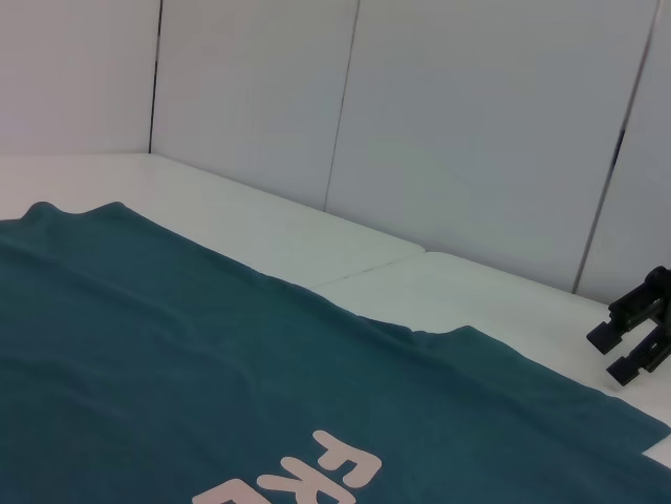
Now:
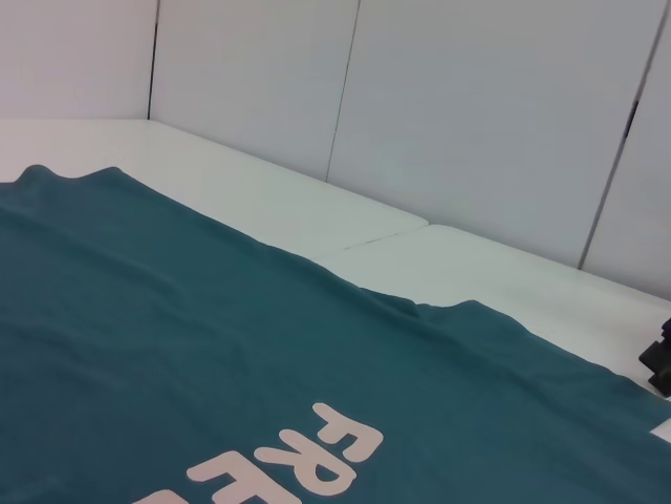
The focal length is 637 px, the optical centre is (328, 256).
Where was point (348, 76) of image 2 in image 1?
[343, 109]
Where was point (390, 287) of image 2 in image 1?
[388, 314]
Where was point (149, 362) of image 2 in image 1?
[154, 394]
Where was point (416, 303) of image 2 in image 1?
[413, 331]
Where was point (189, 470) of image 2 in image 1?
[194, 498]
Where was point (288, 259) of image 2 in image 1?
[288, 290]
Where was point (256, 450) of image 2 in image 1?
[258, 478]
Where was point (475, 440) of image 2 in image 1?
[471, 464]
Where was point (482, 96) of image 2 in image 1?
[474, 126]
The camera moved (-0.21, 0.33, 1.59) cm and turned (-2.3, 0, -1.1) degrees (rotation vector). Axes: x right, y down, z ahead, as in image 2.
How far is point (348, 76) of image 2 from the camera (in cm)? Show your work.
Same point in image 1: (343, 109)
Lens distortion: small
Corrected for the turn = (343, 109) rotated by (2.3, 0, 1.1) degrees = (346, 82)
Parallax in y = 82 - 76 = 6 px, too small to triangulate
Estimated depth ≈ 90.7 cm
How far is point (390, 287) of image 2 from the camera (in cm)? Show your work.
Same point in image 1: (388, 314)
Lens distortion: small
Corrected for the turn = (388, 314) rotated by (2.3, 0, 1.1) degrees = (387, 289)
Parallax in x = 387 - 390 = -3 px, too small to triangulate
Estimated depth ≈ 59.7 cm
